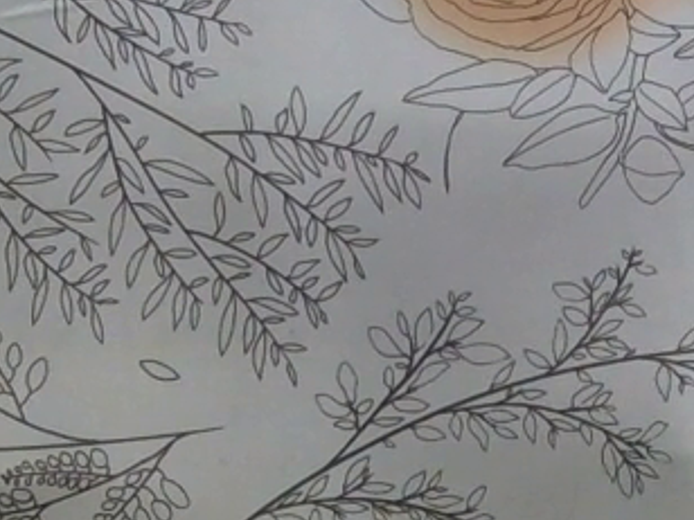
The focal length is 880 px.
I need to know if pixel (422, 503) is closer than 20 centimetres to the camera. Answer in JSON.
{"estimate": true}
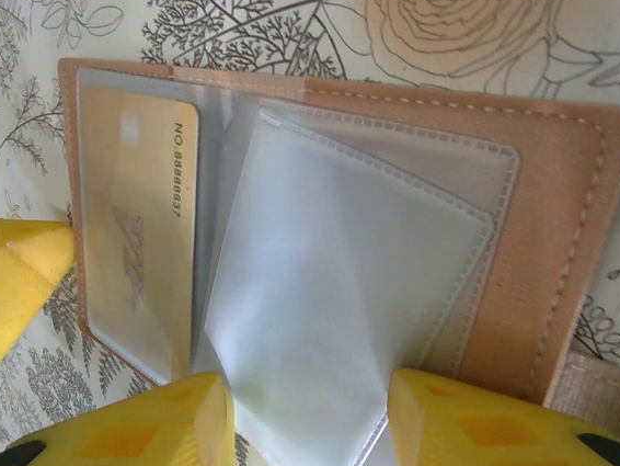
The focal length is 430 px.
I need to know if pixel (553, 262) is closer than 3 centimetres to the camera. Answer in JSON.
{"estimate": false}
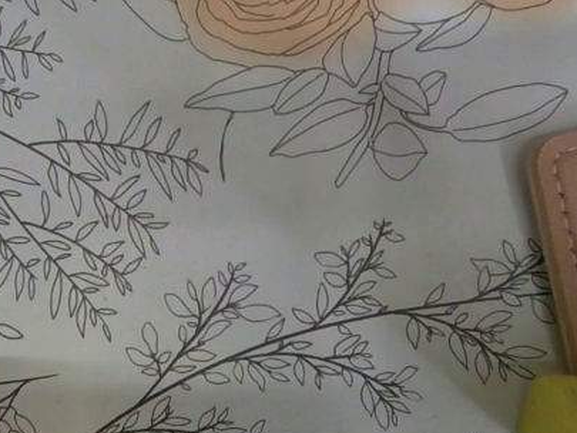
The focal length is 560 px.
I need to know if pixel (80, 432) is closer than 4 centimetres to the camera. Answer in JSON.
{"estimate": false}
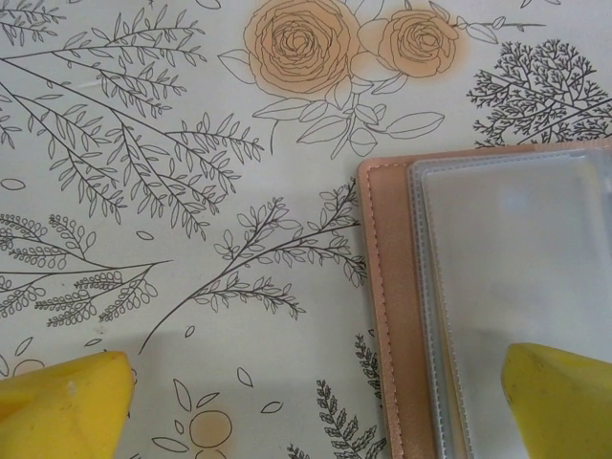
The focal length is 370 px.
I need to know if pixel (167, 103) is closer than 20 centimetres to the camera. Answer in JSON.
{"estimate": true}
